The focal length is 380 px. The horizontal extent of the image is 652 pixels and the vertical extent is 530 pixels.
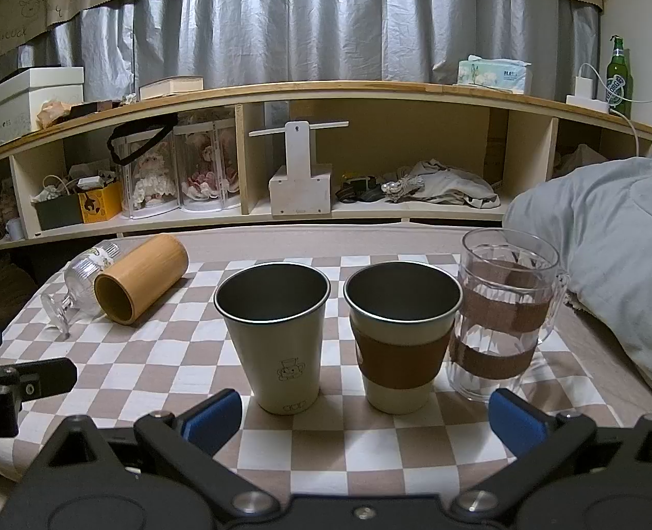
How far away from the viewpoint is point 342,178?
1.03 metres

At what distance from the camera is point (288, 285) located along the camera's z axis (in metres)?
0.31

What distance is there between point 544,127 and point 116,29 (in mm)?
1281

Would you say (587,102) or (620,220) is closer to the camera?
(620,220)

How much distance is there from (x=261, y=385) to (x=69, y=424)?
21.4cm

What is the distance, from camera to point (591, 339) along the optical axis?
47.4 centimetres

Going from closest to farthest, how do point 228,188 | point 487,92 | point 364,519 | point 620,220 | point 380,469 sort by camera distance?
point 364,519
point 380,469
point 620,220
point 487,92
point 228,188

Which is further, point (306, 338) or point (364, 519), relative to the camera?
point (306, 338)

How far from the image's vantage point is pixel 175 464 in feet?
0.20

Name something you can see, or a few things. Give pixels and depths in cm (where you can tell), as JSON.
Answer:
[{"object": "brown sleeve", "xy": [401, 344], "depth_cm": 24.2}, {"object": "clear glass mug", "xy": [507, 321]}, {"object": "plain steel tumbler", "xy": [274, 336], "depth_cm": 24.6}]

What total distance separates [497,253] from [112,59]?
4.099 ft

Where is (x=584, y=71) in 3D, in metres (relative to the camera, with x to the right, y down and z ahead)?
(0.806, -0.655, 0.920)

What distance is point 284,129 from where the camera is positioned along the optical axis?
76.3cm

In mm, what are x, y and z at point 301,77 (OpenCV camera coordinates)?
(-82, -537, 1007)

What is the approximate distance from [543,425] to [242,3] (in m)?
1.20

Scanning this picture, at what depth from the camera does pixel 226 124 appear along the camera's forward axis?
826 millimetres

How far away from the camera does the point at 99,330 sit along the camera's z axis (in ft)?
1.34

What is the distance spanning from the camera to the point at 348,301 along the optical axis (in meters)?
0.25
